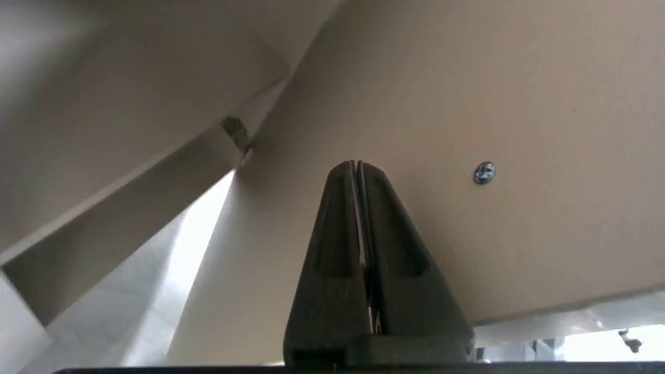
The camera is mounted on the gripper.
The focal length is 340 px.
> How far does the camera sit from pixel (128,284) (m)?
About 0.615 m.
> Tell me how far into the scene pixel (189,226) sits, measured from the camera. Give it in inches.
Its depth is about 28.1 in.
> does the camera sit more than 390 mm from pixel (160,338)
Yes
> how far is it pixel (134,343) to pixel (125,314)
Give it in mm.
Around 53 mm, point to point.
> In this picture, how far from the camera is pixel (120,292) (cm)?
It's roughly 60.3 cm from the lens.
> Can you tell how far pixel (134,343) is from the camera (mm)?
I'd estimate 583 mm.
